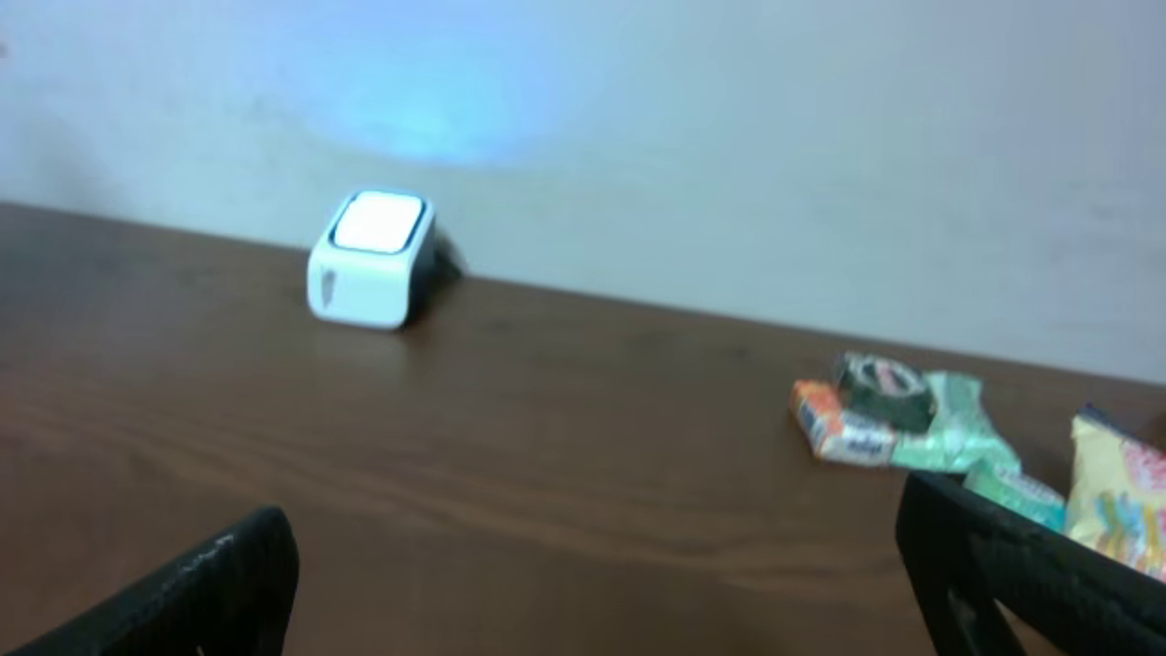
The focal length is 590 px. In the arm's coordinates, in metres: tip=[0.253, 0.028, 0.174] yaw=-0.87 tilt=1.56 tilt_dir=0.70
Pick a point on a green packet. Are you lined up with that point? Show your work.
Green packet: pixel (997, 483)
Spot straight below the gripper: below the picture
Offset right in the picture ≈ 0.282 m
Offset up in the picture ≈ 0.221 m
Picture right, in the arm's axes = (cos(yaw), sin(yaw)) = (cos(-0.87), sin(-0.87)) = (0.645, -0.764)
Picture up, in the arm's axes = (-sin(yaw), cos(yaw)) = (0.764, 0.645)
Move = offset right × picture right + offset up × picture up = 0.282 × (0.645, -0.764) + 0.221 × (0.764, 0.645) = (0.351, -0.073) m
Goal = tip + move = (0.253, 0.028) + (0.351, -0.073) = (0.604, -0.045) m
Length of the move = √(0.351² + (-0.073)²) = 0.359 m
Lined up (within 0.02 m)? 0.359 ≥ 0.02, so no
